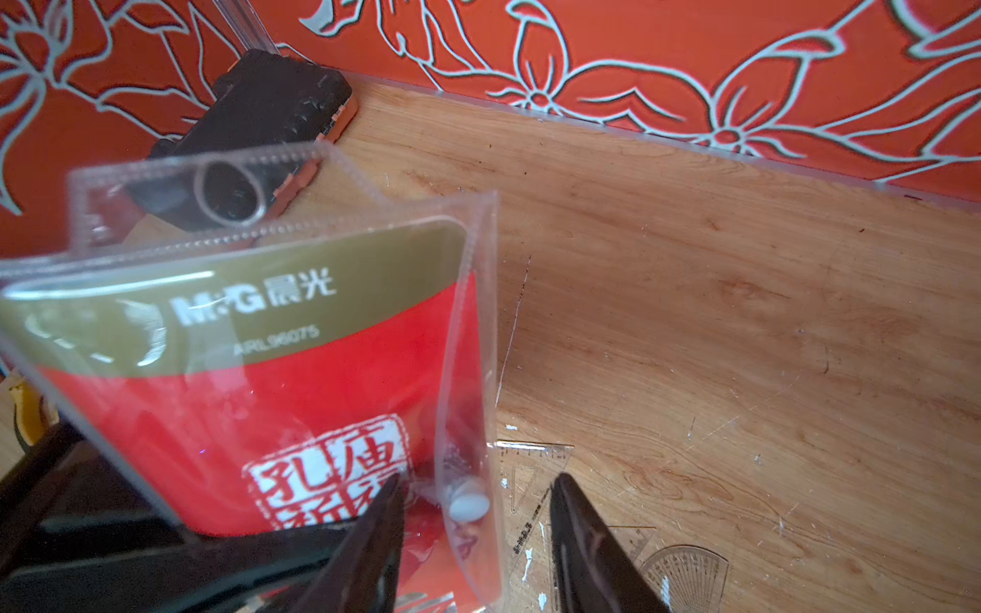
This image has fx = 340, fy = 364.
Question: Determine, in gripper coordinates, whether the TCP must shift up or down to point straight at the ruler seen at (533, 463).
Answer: down

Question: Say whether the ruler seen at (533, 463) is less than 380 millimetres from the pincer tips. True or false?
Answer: true

